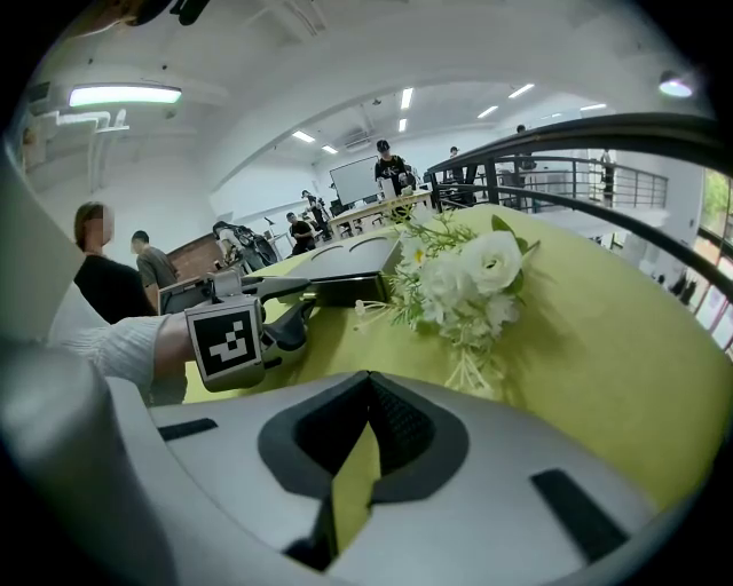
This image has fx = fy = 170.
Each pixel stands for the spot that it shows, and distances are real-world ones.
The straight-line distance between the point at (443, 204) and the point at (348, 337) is 227 cm.
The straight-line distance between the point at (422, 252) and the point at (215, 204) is 379 cm.
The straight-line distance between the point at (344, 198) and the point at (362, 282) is 371 cm.
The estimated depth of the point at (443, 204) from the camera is 193 cm.
